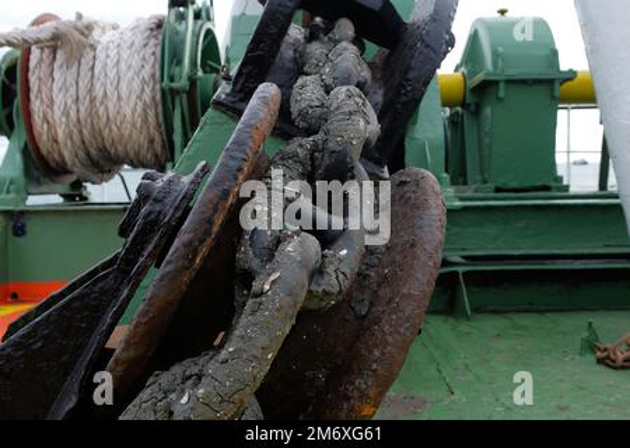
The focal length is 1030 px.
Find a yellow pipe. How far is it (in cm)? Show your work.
Pixel: (566, 90)
Edges: (440, 88), (594, 90)
Size in pixels = sqrt((594 - 440)^2 + (90 - 88)^2) = 154 px
Real size ≈ 75.0 cm
Depth = focal length * real size / size in pixels = 1030 * 75.0 / 154 = 501.6 cm
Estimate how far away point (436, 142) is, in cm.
300.3
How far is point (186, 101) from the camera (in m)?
4.007
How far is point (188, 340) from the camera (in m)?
1.807
